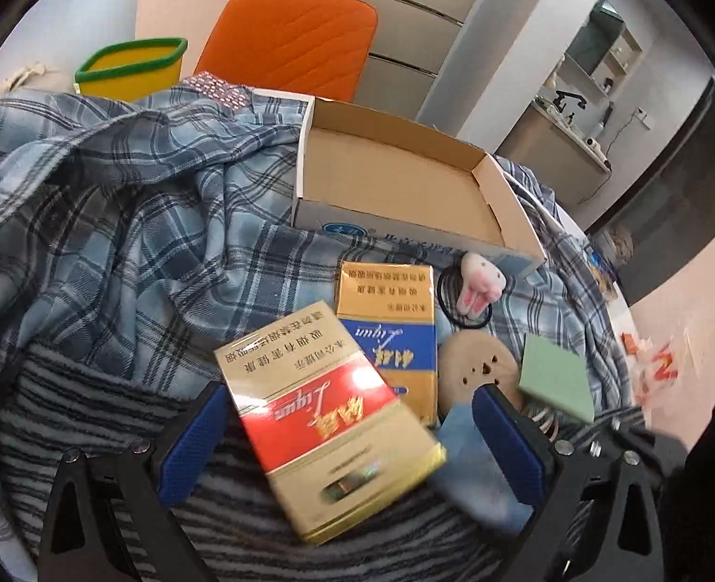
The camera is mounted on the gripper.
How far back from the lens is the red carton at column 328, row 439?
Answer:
92 mm
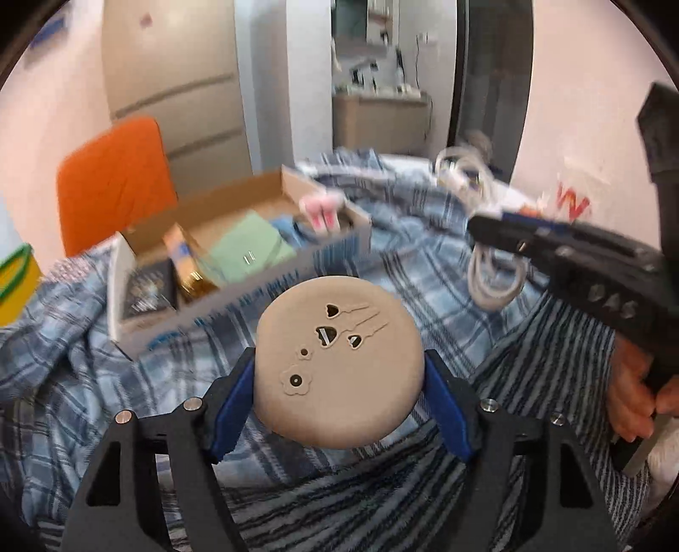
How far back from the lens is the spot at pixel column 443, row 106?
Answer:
1479 mm
